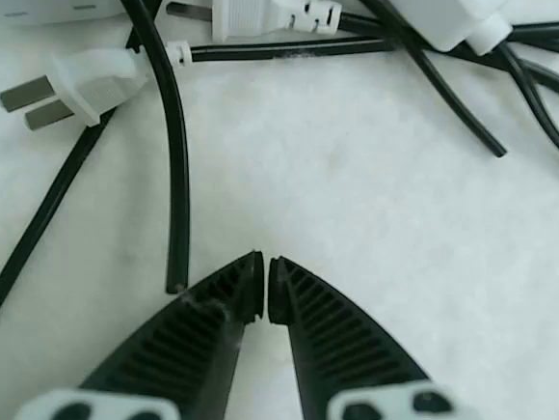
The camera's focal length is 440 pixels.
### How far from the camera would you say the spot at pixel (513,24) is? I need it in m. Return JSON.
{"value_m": 0.143}

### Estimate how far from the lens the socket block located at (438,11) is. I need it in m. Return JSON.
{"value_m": 0.127}

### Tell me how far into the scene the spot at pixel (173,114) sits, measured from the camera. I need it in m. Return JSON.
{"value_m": 0.128}

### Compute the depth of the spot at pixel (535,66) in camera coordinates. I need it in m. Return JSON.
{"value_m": 0.140}

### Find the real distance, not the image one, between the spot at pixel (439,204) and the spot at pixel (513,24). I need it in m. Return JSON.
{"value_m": 0.064}

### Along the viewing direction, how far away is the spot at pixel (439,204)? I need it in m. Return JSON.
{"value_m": 0.141}

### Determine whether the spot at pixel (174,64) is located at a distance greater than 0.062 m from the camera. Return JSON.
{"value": true}

